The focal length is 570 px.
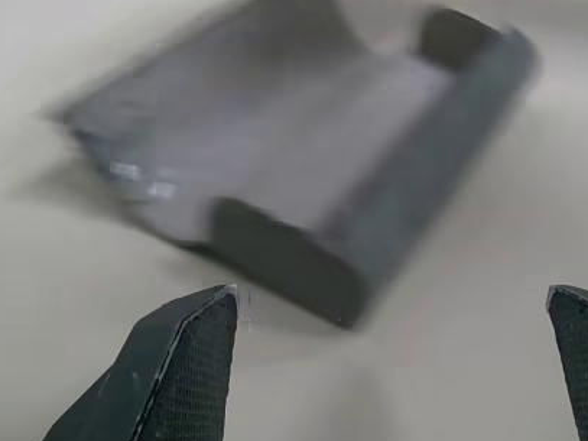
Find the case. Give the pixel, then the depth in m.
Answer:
(314, 151), 0.205 m

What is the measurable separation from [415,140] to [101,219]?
104 mm

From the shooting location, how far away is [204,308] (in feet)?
0.28

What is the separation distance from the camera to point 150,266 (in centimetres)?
16.8

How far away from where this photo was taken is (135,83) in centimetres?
21.5

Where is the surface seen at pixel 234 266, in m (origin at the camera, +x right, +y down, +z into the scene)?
(-0.017, 0.014, 0.167)

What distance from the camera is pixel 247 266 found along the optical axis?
0.17m

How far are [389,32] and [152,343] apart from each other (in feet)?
0.74

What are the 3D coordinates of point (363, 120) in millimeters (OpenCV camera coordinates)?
(27, -38, 217)

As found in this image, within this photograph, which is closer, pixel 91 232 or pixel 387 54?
pixel 91 232

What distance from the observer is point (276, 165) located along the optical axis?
0.653 feet

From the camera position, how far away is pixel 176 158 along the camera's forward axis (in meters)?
0.20

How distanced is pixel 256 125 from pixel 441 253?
0.09m

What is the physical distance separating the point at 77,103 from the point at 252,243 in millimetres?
92

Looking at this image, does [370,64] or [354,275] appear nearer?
[354,275]

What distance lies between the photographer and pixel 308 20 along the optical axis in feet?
0.83

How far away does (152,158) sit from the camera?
7.98 inches

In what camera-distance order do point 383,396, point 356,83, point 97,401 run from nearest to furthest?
point 97,401, point 383,396, point 356,83
